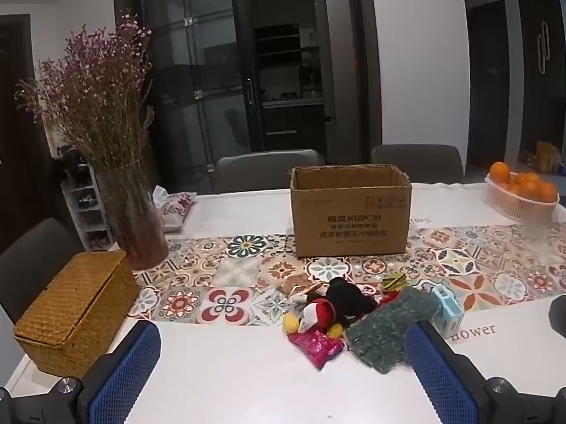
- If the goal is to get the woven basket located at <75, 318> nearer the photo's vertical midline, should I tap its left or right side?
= left
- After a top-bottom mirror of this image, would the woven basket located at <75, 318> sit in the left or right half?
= left
